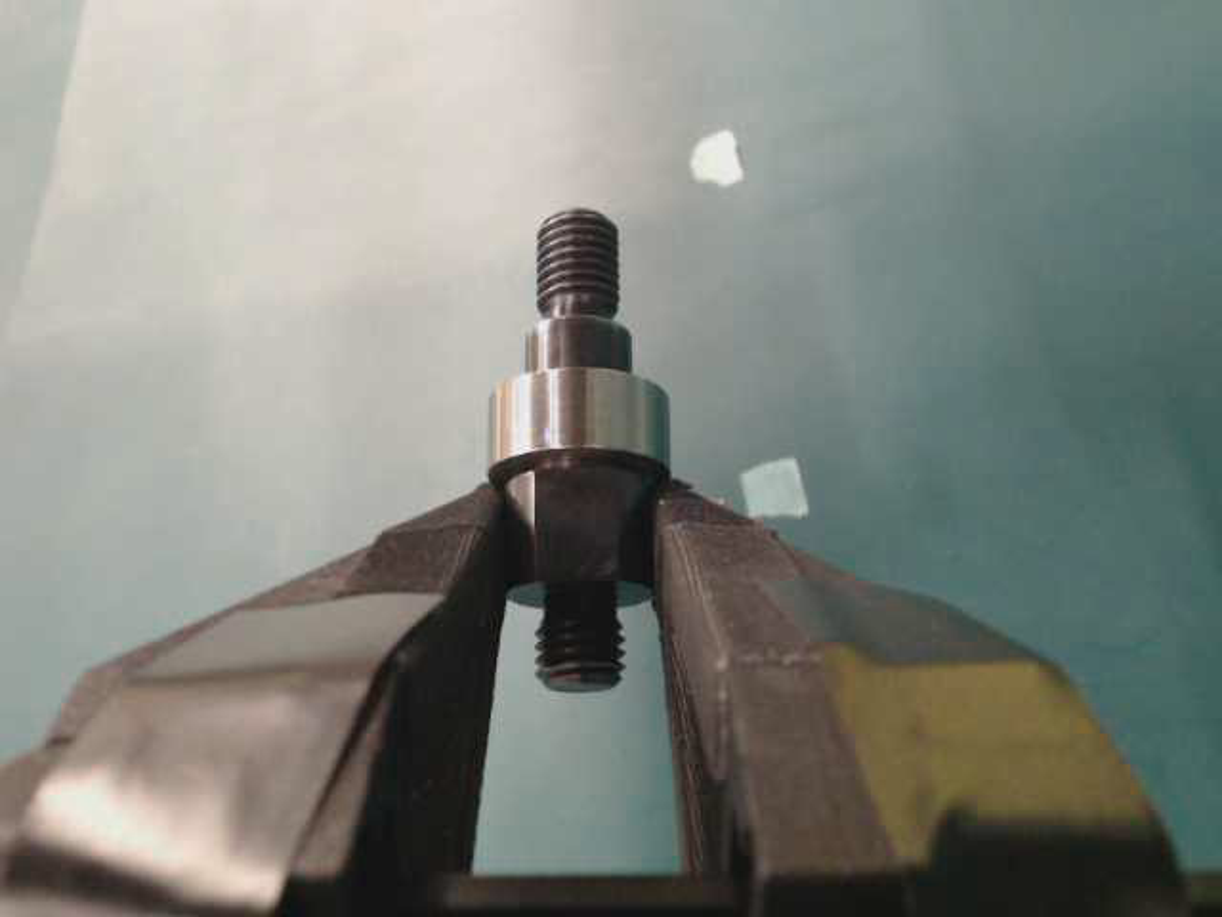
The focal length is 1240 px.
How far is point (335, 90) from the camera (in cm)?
29.2
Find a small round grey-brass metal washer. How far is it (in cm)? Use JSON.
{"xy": [575, 405], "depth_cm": 15.6}
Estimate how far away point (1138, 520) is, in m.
0.21
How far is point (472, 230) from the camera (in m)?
0.27
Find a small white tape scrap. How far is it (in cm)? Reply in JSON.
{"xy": [774, 491], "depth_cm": 23.1}
